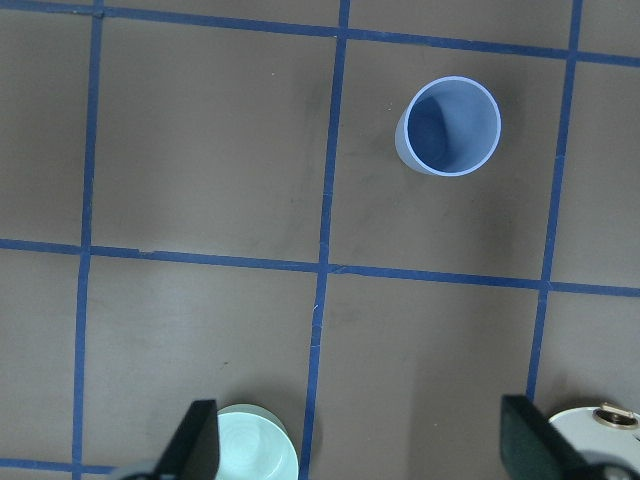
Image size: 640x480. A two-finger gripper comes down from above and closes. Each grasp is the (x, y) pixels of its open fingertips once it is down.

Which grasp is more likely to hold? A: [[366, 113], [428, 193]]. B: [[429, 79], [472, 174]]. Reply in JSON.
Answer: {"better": "B", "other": "slips"}

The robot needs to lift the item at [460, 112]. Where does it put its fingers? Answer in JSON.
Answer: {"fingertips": [[421, 83], [462, 178]]}

